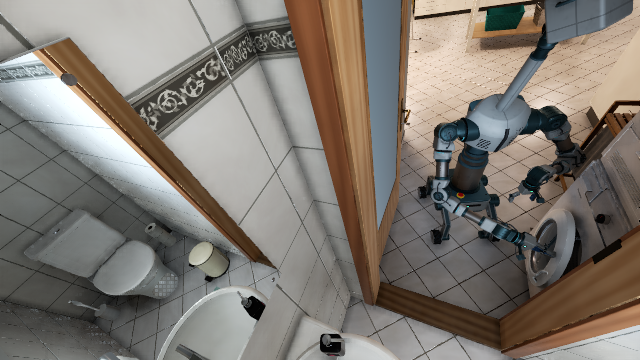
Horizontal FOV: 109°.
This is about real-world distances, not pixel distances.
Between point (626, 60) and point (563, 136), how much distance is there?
1.751 metres

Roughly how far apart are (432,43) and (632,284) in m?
4.778

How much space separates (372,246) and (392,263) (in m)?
0.796

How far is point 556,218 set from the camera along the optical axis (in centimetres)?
116.5

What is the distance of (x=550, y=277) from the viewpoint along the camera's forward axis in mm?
1076

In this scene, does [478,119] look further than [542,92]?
No

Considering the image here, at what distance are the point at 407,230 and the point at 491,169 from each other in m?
1.030

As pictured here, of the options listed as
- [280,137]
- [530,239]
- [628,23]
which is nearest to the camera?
[280,137]

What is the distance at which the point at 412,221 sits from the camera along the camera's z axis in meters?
1.945

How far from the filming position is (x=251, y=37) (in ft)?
1.474

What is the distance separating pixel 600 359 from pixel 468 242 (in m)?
0.860

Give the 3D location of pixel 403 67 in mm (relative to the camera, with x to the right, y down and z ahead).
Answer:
(436, -588, 1195)

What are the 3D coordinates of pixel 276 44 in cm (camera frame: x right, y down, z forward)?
(-8.4, -26.1, 44.0)

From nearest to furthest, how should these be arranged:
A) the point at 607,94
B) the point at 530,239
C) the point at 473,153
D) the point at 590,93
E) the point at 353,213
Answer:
the point at 353,213, the point at 530,239, the point at 473,153, the point at 607,94, the point at 590,93

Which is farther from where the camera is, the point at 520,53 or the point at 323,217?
the point at 520,53

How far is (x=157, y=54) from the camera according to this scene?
0.310 m

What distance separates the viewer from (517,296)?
57.00 inches

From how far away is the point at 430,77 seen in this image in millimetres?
3450

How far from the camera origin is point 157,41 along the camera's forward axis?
30.7 cm

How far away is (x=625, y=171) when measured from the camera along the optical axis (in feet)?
2.933

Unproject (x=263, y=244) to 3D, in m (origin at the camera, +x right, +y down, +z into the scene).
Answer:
(-0.146, 0.167, 0.592)

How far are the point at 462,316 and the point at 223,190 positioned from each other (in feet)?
5.417

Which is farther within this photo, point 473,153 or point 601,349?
point 473,153
